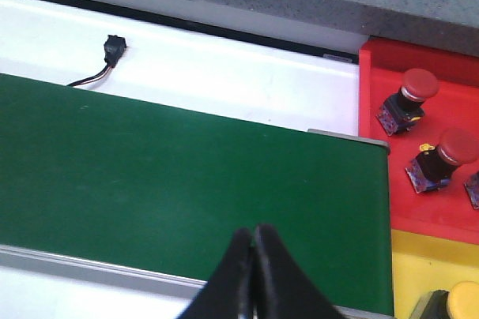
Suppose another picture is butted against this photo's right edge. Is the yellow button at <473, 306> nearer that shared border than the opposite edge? yes
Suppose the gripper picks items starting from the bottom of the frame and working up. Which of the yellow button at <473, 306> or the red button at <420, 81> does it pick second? the red button
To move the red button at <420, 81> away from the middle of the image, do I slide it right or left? right
